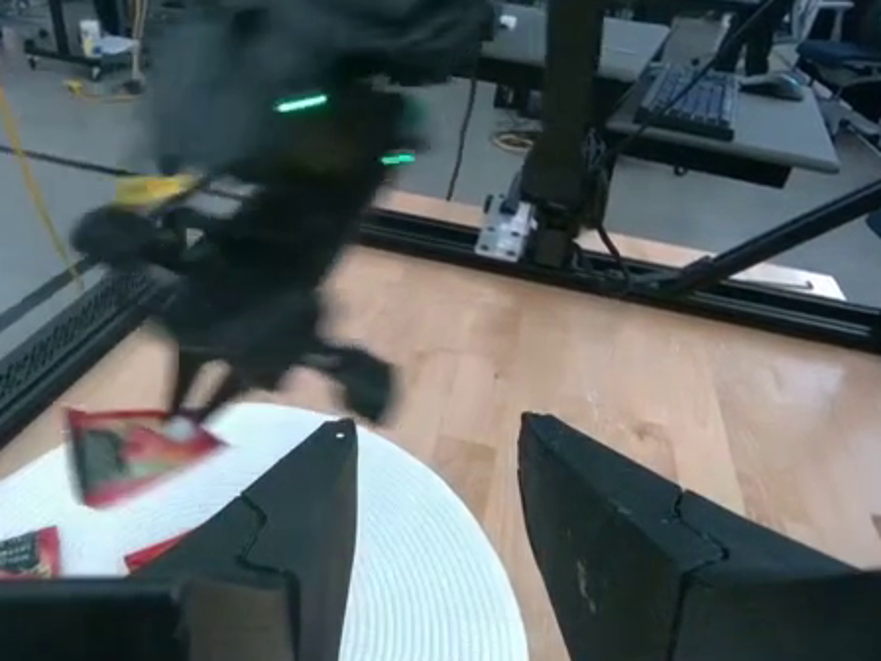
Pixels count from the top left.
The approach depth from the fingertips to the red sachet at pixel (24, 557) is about 0.212 m.
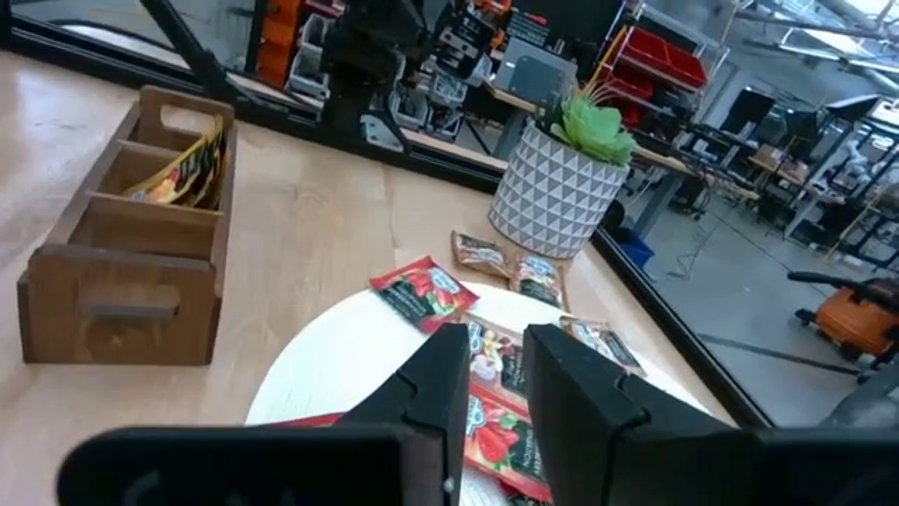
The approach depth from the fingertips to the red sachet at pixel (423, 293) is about 0.237 m.
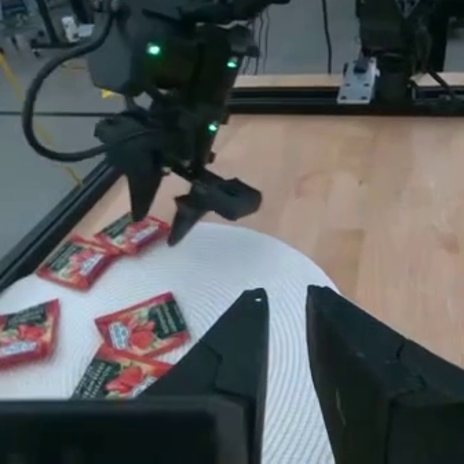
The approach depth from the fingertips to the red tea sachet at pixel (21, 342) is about 0.242 m.
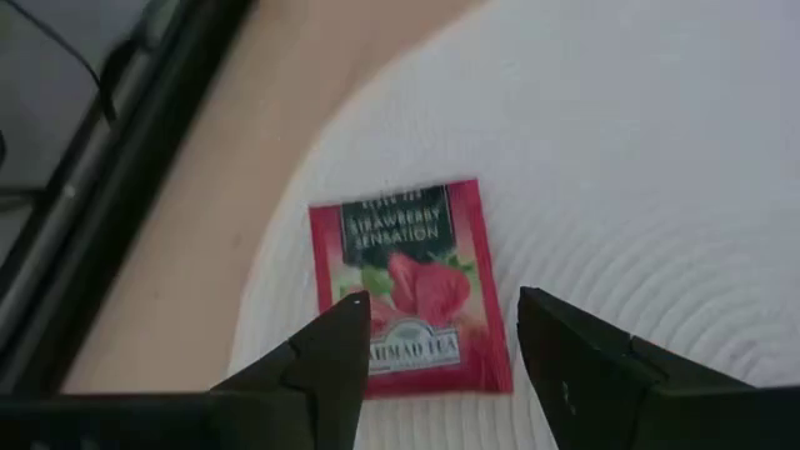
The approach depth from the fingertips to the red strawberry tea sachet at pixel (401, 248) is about 0.032 m.
